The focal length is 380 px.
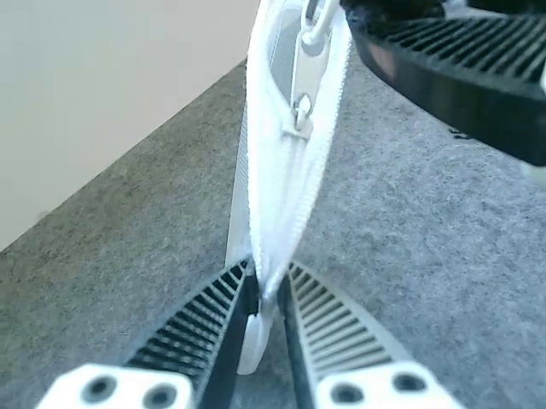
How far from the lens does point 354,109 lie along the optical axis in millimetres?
403

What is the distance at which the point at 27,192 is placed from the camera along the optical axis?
0.409 m

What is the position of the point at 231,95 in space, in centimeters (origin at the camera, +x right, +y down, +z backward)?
(-5.0, -13.4, -48.2)

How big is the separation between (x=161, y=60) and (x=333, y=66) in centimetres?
37.7

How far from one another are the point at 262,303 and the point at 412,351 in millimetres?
158

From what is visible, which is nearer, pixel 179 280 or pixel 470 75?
pixel 470 75

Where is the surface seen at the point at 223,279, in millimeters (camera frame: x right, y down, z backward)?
(-16, 25, -124)

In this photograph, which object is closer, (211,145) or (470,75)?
(470,75)

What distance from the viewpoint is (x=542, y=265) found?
0.832 feet

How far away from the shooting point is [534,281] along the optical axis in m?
0.249

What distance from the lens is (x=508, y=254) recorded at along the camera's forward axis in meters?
0.265

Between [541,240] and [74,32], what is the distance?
0.438 metres

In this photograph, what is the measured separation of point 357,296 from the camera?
0.898ft

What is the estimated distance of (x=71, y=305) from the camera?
0.342 meters

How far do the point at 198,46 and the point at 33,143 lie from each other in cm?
22.1

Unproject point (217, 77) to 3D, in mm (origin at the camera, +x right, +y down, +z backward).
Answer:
(-72, -168, -517)

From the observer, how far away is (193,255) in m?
0.337

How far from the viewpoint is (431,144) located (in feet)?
1.131

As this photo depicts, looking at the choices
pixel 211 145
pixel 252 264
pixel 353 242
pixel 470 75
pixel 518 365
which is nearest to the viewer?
pixel 470 75

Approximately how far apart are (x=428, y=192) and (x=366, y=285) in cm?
9.7

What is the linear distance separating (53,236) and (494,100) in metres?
0.429

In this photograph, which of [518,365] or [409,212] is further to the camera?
[409,212]

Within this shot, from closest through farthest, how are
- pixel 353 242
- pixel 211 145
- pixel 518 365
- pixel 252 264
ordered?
pixel 252 264 → pixel 518 365 → pixel 353 242 → pixel 211 145
